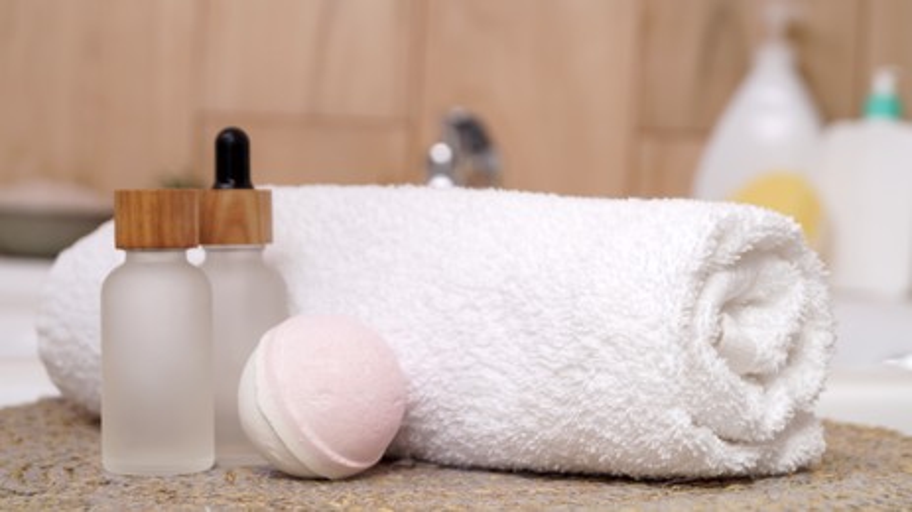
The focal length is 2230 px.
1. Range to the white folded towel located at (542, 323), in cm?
About 67.8 cm.
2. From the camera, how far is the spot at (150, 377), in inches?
Looks like 26.9 in.
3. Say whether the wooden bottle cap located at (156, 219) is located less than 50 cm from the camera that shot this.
No.
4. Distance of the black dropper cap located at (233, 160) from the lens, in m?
I'd estimate 0.706 m.
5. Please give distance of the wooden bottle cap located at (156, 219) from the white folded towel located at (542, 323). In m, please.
Around 0.121 m, point to point.
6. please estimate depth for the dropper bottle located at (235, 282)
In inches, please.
About 28.0 in from the camera.
